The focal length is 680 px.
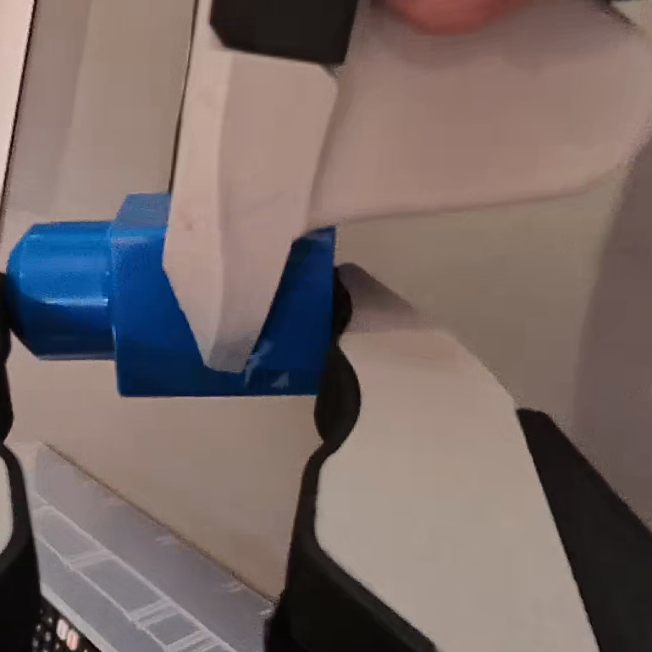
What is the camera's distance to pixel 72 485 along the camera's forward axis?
1.224 ft

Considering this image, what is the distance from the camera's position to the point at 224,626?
29.1cm

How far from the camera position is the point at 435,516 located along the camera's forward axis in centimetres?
8.0

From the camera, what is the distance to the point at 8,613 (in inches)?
2.58

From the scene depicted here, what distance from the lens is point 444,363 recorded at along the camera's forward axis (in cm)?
10.5

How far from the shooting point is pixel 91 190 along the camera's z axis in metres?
0.390

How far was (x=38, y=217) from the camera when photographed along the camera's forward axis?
419mm

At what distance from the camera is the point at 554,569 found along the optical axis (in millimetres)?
77

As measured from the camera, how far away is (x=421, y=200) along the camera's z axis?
0.096 metres
